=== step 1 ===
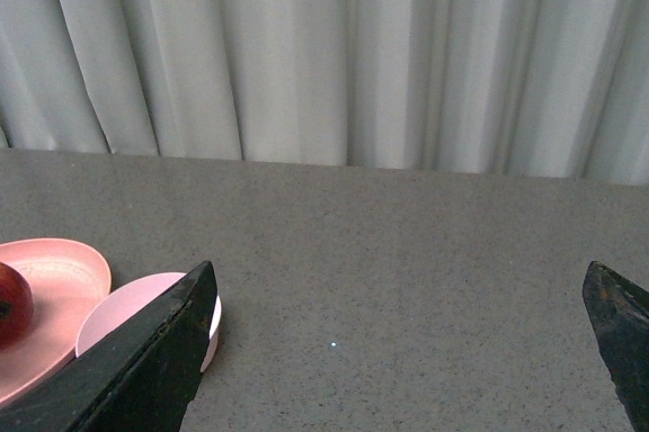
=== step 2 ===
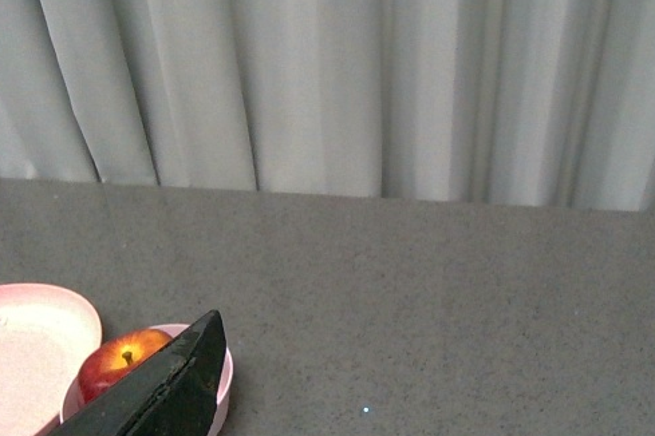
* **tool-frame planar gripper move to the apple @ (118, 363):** 8 inches to the left / 8 inches down
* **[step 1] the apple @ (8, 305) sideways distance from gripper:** 13 inches to the left
